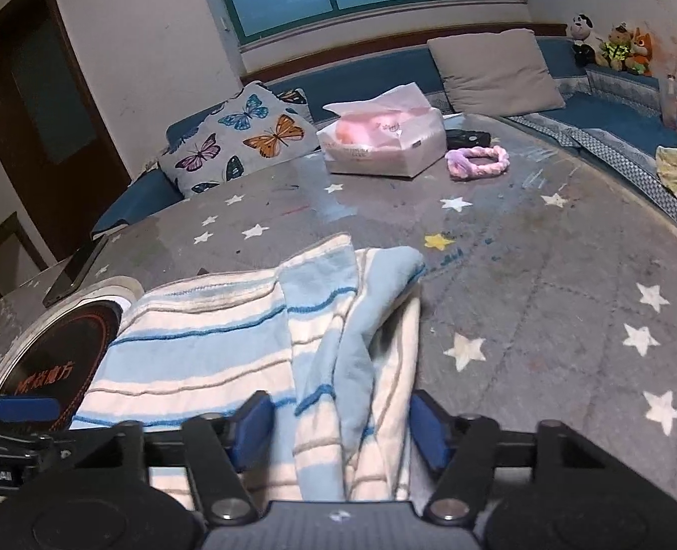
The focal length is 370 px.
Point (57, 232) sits 2056 mm from the camera.
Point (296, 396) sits 147 mm from the camera.
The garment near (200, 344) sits 216 mm from the camera.
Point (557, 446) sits 69 mm from the camera.
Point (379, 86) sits 1656 mm from the camera.
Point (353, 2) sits 2091 mm from the camera.
